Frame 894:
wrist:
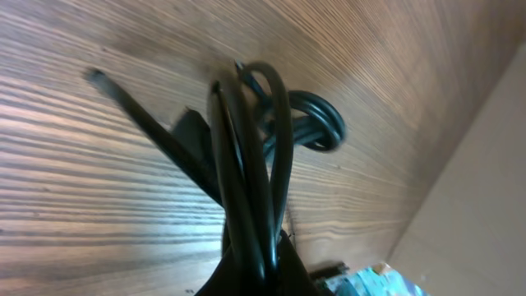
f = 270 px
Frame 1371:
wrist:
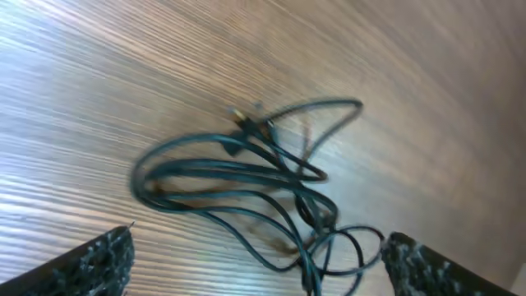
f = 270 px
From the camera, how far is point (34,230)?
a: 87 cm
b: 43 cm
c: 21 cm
c: 21 cm
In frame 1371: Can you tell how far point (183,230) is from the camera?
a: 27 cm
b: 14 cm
a: 27 cm
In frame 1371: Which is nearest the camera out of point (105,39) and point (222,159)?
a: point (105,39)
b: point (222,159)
a: point (105,39)
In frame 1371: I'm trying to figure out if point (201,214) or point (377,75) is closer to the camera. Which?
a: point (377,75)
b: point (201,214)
b: point (201,214)
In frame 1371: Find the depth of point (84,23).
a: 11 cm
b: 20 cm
b: 20 cm
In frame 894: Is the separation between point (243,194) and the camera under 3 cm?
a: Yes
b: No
b: No
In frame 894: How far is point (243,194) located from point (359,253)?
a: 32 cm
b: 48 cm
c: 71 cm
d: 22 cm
c: 71 cm
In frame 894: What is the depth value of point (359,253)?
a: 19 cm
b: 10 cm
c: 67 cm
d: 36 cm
c: 67 cm
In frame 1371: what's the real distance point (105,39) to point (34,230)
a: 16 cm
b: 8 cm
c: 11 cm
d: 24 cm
a: 16 cm
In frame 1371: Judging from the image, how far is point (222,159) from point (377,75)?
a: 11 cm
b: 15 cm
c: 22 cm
c: 22 cm
